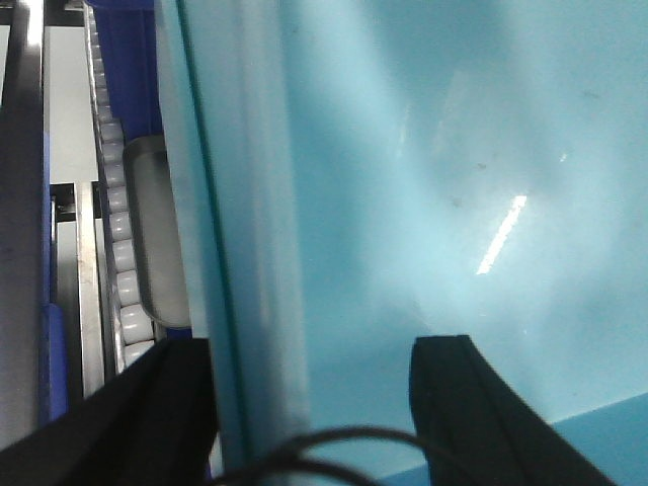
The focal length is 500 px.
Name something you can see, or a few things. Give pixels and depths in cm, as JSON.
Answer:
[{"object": "pale light-blue bin", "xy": [456, 152], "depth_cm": 18.9}, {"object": "roller rail", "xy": [123, 254], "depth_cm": 47.7}]

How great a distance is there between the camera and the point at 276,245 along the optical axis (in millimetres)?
176

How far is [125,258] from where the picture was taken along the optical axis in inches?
18.64

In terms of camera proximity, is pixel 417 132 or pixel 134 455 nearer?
pixel 134 455

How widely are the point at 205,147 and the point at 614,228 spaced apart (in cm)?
18.8

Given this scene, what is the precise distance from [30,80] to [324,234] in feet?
1.49

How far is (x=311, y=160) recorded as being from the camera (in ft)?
0.60

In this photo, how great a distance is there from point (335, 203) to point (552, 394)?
0.12m

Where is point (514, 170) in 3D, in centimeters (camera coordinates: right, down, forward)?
(7.9, -2.0, 19.7)

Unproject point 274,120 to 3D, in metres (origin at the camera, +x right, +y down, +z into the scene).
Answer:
(-0.014, -0.037, 0.183)

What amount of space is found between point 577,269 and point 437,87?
0.318ft

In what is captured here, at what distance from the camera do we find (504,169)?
196mm

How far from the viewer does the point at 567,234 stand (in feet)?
0.68

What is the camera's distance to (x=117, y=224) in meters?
0.50

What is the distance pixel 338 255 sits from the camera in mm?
184

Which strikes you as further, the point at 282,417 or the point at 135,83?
the point at 135,83

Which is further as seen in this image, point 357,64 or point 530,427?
point 357,64

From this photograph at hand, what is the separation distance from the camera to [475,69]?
189 millimetres
